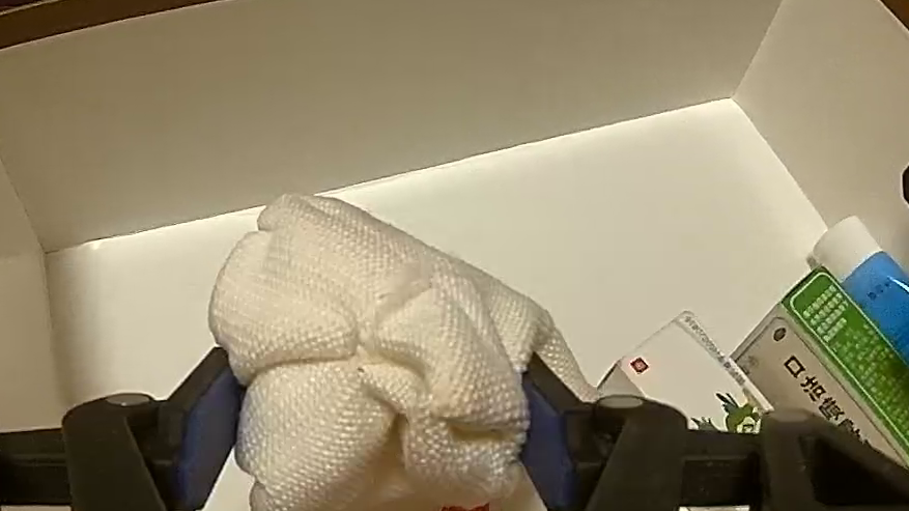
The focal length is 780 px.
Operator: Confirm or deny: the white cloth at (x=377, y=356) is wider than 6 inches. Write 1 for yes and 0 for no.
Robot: 0
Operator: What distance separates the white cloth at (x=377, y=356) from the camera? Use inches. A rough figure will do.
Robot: 5 inches
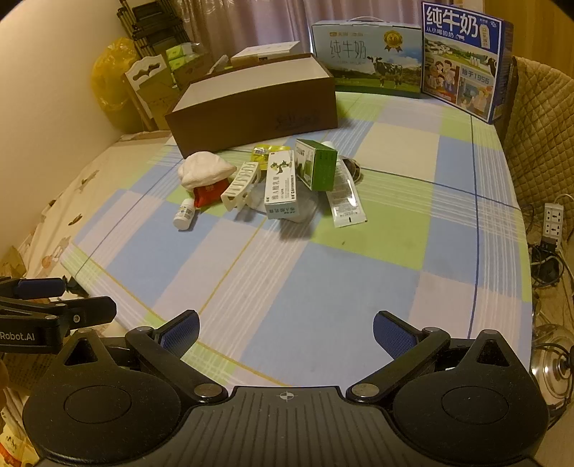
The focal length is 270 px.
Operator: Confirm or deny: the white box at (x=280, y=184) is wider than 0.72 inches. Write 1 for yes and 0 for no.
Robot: 1
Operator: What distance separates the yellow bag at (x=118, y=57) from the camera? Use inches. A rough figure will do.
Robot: 43 inches
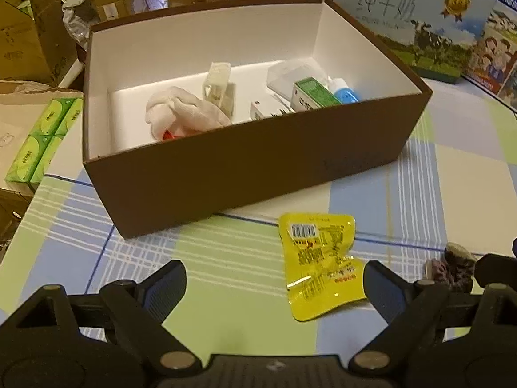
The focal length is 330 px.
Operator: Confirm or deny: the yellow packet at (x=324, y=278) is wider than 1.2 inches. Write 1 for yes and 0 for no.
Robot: 1
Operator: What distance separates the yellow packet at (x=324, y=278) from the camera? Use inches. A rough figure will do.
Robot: 11 inches
